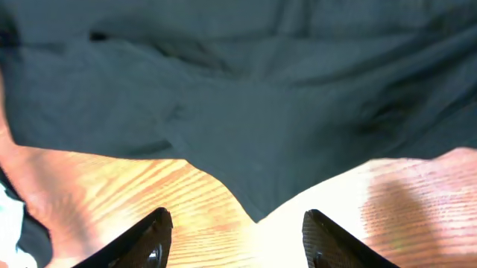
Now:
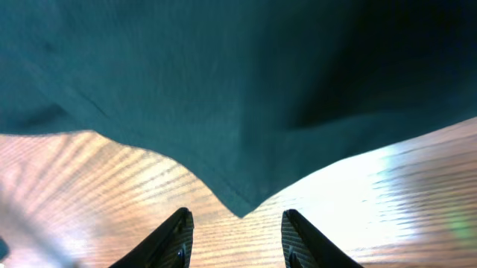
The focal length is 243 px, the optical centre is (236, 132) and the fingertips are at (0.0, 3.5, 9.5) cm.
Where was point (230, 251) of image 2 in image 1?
[246, 255]
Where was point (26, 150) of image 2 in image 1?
[119, 170]
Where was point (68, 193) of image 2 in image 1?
[134, 204]
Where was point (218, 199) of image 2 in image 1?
[243, 209]
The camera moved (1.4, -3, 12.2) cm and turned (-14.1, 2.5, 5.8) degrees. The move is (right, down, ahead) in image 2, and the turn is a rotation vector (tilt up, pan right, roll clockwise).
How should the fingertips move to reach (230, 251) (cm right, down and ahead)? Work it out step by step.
Match in image 1: (246, 255)
Lens distortion: small
With the camera's turn undone = (246, 255) rotated by (14.1, -2.5, -5.8) degrees = (243, 186)
Disparity in y = 186 − 251 = -65 px
Pixels from centre = 186 − 132 = 54 px
Depth = (focal length × move down − pixels from centre × move ahead) / disparity = (243 × (-3) − 54 × 12.2) / (-65) = (-729 − 658.8) / (-65) = -1387.8 / (-65) = 21.4 cm
Right of the camera = (x − centre x) × depth / focal length = (230 − 236) × 21.4 / 243 = -0.5 cm
Down from the camera = (y − centre y) × depth / focal length = (251 − 132) × 21.4 / 243 = 10.5 cm
From the fingertips = (right, down, depth) − fingertips = (-0.5, 10.5, 21.4) − (0.0, 3.5, 9.5) = (-0.5, 7.0, 11.9) cm
If I closed now, would that point be between the fingertips? no
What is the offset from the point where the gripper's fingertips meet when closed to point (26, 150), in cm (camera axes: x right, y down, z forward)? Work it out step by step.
Match in image 1: (119, 170)
Lens distortion: small
With the camera's turn undone = (119, 170) rotated by (14.1, -2.5, -5.8) degrees = (109, 122)
Disparity in x = 109 − 26 = 83 px
Pixels from centre = 109 − 236 = -127 px
Depth = (focal length × move right − pixels from centre × move ahead) / disparity = (243 × 1.4 − (-127) × 12.2) / 83 = (340.2 − (-1549.4)) / 83 = 1889.6 / 83 = 22.8 cm
Right of the camera ≈ -20.0 cm
Down from the camera ≈ 1.7 cm
From the fingertips = (right, down, depth) − fingertips = (-20.0, 1.7, 22.8) − (0.0, 3.5, 9.5) = (-20.0, -1.8, 13.3) cm
If I closed now, would that point be between the fingertips? no
